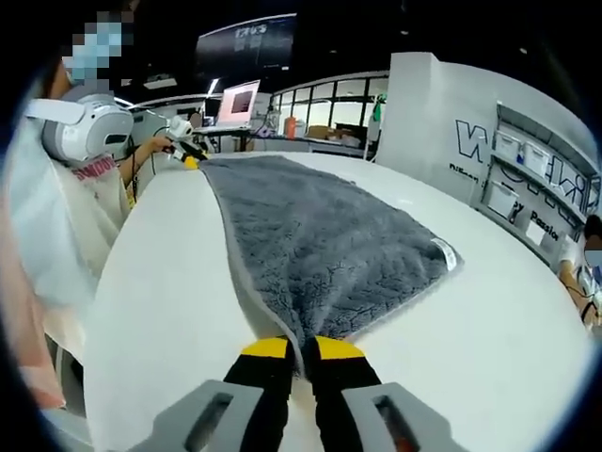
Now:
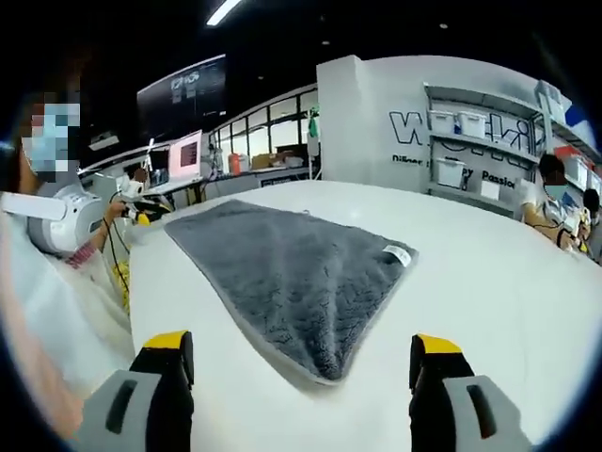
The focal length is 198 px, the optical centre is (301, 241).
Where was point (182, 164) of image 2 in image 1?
[233, 111]
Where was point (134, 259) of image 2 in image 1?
[154, 185]
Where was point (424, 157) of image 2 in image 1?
[481, 176]
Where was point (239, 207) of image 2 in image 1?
[282, 162]
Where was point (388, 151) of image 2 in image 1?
[446, 157]
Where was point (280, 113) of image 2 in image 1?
[347, 92]
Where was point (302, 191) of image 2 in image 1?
[352, 166]
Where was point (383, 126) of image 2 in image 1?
[447, 131]
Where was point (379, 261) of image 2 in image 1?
[421, 252]
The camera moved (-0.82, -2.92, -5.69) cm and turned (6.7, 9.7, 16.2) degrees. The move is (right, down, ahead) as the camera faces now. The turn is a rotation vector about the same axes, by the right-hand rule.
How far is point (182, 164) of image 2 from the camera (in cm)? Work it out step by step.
Match in image 1: (233, 111)
Lens distortion: too large to triangulate
Estimated depth ≈ 86.9 cm
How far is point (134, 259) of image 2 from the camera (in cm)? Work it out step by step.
Match in image 1: (154, 185)
Lens distortion: too large to triangulate
Estimated depth ≈ 37.0 cm
